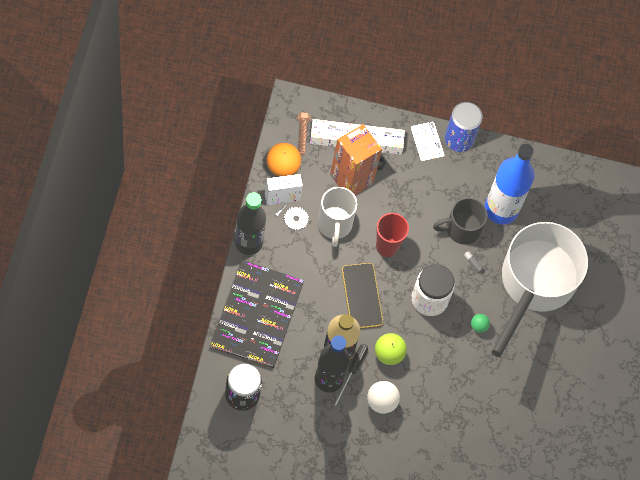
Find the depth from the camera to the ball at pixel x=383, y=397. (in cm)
It's roughly 395 centimetres from the lens.

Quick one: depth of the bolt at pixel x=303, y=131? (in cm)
I'd say 422 centimetres.

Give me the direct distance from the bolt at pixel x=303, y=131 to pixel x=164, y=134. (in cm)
About 87 centimetres.

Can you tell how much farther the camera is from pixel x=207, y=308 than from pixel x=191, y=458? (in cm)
By about 90 centimetres.

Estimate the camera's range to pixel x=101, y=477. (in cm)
Close to 465 centimetres.

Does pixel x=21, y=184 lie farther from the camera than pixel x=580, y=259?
yes

